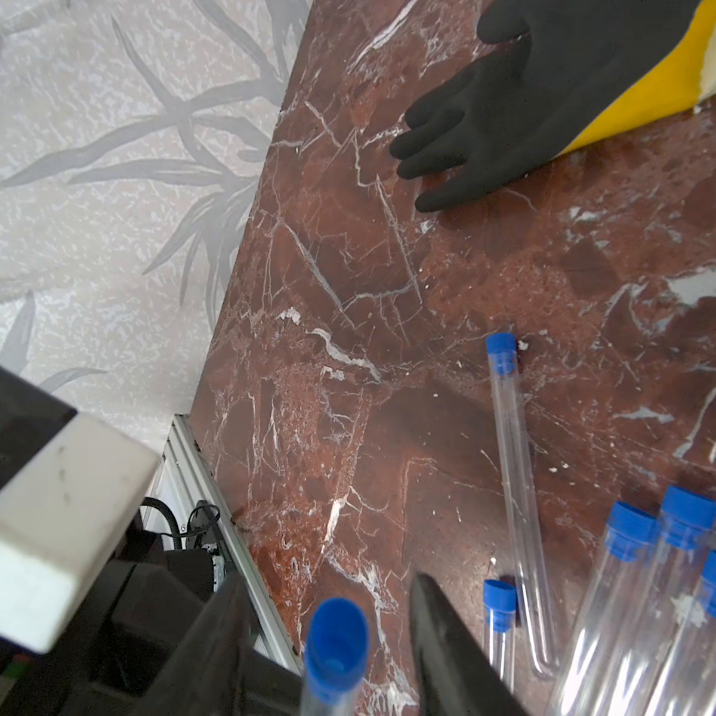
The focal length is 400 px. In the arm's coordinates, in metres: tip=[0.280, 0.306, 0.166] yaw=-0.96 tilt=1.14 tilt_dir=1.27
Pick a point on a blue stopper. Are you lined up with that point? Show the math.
Blue stopper: at (339, 632)
Where the gripper would land if lowered vertically: (344, 587)
Error right in the image ≈ -0.002 m
Error up in the image ≈ -0.010 m
Image right, in the arm's axes = (cos(yaw), sin(yaw)) = (cos(-0.96), sin(-0.96)) = (0.574, -0.819)
Image up, in the arm's axes = (-sin(yaw), cos(yaw)) = (0.819, 0.574)
Move = error right * image right + error up * image up = -0.002 * (0.574, -0.819) + (-0.010) * (0.819, 0.574) = (-0.009, -0.004) m
Target = tip + move = (0.280, 0.306) + (-0.009, -0.004) = (0.271, 0.302) m
Length of the move = sqrt((-0.009)^2 + (-0.004)^2) = 0.010 m
Lined up (within 0.02 m)? 0.010 < 0.02, so yes
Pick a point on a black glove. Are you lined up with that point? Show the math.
Black glove: at (506, 115)
Where the gripper would land if lowered vertically: (344, 587)
Error right in the image ≈ 0.003 m
Error up in the image ≈ 0.227 m
Image right, in the arm's axes = (cos(yaw), sin(yaw)) = (cos(-0.96), sin(-0.96)) = (0.574, -0.819)
Image up, in the arm's axes = (-sin(yaw), cos(yaw)) = (0.819, 0.574)
Move = error right * image right + error up * image up = 0.003 * (0.574, -0.819) + 0.227 * (0.819, 0.574) = (0.188, 0.128) m
Target = tip + move = (0.280, 0.306) + (0.188, 0.128) = (0.468, 0.434) m
Length of the move = sqrt(0.188^2 + 0.128^2) = 0.227 m
Lined up (within 0.02 m)? 0.227 >= 0.02, so no
